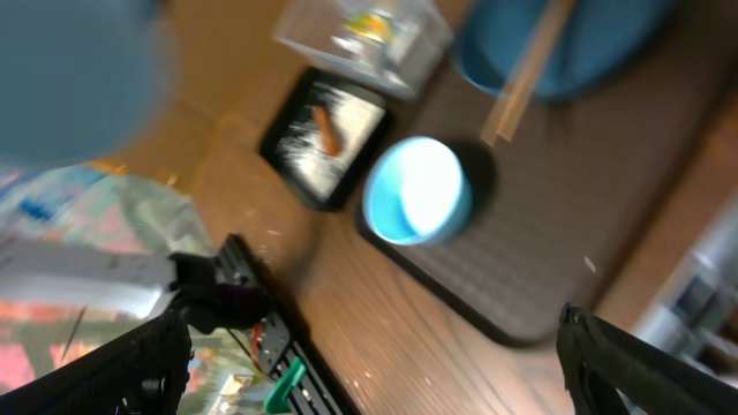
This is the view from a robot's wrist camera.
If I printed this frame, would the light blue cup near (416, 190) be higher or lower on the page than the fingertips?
Higher
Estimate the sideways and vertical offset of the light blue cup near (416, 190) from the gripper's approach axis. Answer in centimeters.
Right: 5.9 centimeters, down: 10.0 centimeters
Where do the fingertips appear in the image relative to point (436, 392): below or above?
Above
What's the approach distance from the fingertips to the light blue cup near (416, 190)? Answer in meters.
0.347 meters
